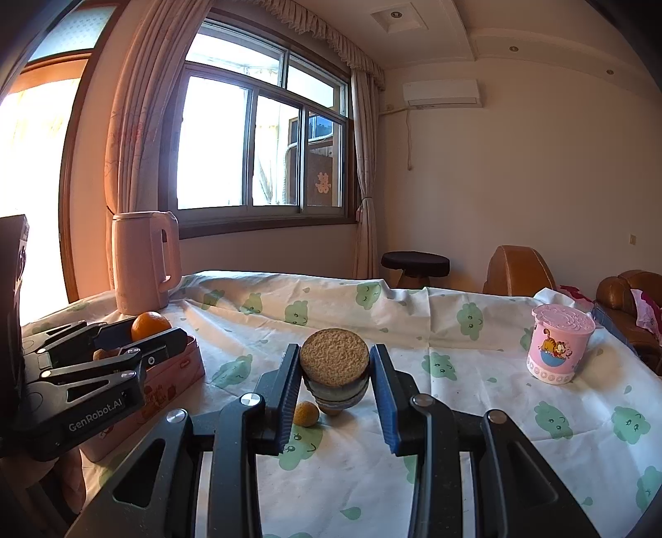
Grasp planning: width of the round grainy cake? I need it in centimeters. Leave out the unit.
3.0

what is distance of the round grainy cake to the camera
I need it in centimeters. Leave out the unit.
11.0

